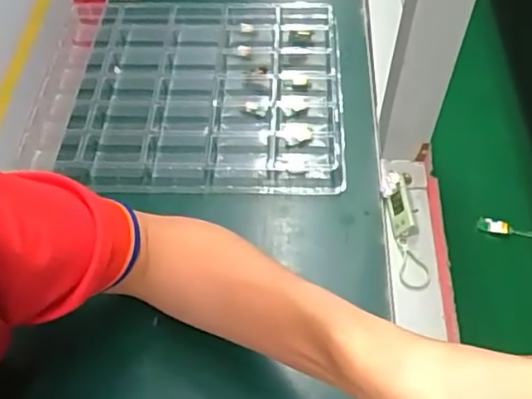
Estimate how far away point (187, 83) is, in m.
0.589
